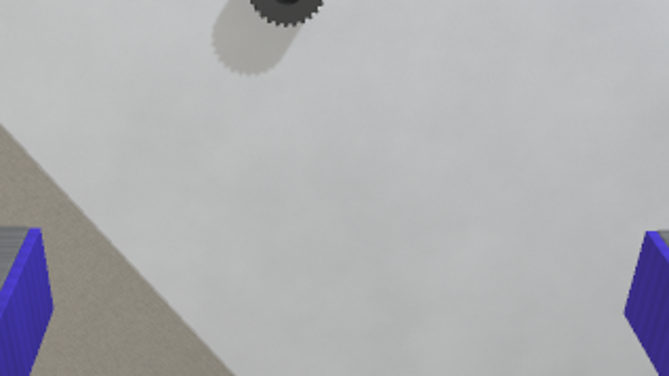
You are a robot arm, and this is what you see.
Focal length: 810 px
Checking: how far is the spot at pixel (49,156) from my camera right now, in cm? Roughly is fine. 34
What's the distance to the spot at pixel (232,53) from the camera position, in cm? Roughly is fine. 33
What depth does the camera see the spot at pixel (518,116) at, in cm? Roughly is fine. 36
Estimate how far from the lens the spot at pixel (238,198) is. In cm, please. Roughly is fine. 36
